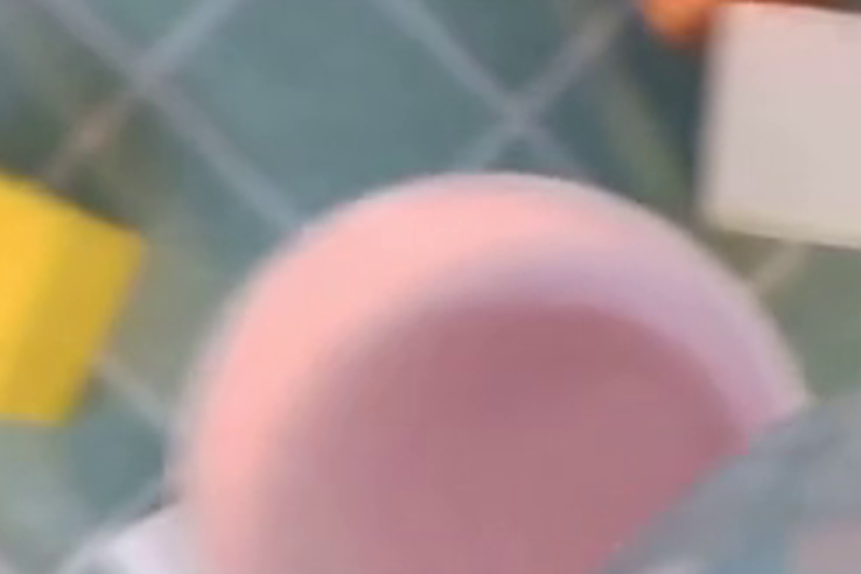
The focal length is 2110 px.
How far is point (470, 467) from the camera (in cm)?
33.9
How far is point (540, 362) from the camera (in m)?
0.341
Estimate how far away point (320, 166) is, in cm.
37.4
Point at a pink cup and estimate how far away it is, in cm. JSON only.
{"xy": [481, 372], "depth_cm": 33.5}
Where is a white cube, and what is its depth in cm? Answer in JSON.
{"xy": [824, 110], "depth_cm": 34.1}
